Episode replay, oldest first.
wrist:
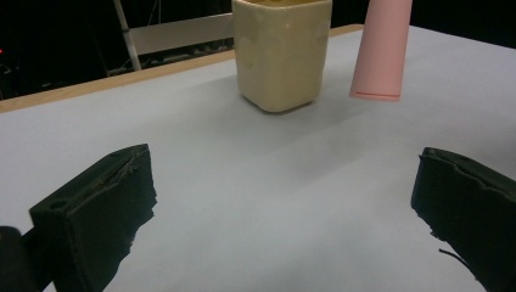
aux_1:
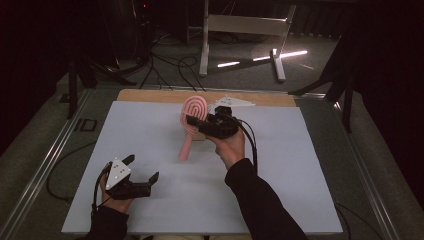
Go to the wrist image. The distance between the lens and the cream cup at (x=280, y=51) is 25.2 centimetres.
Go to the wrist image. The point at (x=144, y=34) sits 150.4 centimetres from the camera.
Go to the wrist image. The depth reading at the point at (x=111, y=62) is 158.7 centimetres.
